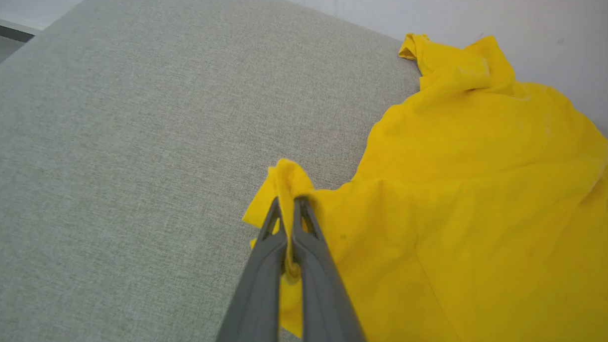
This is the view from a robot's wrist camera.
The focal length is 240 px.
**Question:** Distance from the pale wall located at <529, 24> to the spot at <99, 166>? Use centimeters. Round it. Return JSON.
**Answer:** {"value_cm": 61}

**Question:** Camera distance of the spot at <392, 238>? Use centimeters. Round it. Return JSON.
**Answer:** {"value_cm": 16}

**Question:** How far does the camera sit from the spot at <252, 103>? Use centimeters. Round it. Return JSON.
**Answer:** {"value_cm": 20}

